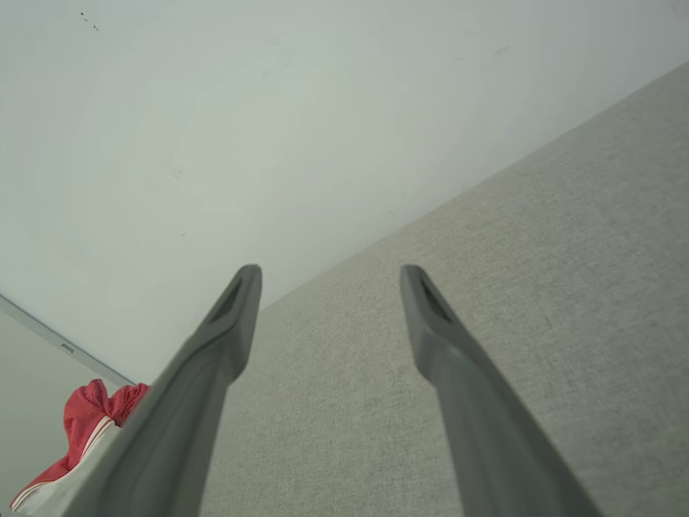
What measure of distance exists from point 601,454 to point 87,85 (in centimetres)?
80.5

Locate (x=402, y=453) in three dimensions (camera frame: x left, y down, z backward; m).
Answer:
(-0.037, 0.125, -0.225)

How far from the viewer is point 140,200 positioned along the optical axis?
2.286ft

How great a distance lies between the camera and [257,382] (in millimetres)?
396

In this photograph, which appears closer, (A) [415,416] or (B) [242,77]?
(A) [415,416]

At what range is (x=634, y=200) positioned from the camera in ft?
0.821

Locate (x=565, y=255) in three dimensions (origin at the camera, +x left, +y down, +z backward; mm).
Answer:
(-157, -2, -254)

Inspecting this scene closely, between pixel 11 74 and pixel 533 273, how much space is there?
867 mm

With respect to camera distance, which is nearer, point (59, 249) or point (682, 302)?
point (682, 302)

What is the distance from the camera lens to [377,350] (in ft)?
0.998

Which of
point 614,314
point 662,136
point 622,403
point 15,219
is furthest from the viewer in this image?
point 15,219

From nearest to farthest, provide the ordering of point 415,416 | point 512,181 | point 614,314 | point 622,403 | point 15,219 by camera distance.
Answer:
point 622,403, point 614,314, point 415,416, point 512,181, point 15,219

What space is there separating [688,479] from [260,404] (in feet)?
1.062

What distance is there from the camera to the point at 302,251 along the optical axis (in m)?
0.729

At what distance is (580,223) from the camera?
26.7cm

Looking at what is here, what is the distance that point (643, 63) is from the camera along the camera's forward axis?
1.606 feet

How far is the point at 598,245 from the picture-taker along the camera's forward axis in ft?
0.796

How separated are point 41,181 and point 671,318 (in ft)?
3.211

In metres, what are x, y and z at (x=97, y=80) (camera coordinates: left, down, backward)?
(0.425, -0.308, -0.567)

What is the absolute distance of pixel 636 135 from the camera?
0.300 meters

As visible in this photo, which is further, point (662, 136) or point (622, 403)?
point (662, 136)

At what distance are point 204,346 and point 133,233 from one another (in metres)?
0.802

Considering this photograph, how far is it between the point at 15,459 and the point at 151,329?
1.407 feet
